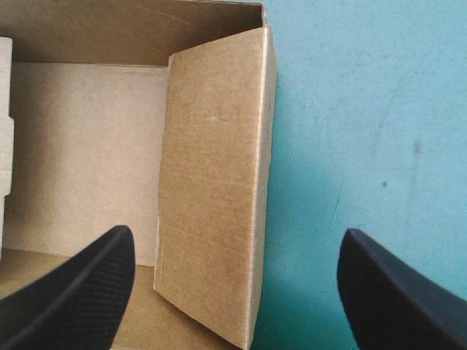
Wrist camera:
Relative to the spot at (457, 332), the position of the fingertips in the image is higher.
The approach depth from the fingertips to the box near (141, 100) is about 215 mm.
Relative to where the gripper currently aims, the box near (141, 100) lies 82 mm to the left and 8 mm up.
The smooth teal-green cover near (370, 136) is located 205 mm from the end effector's fingertips.
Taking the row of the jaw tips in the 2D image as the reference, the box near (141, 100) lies above it.
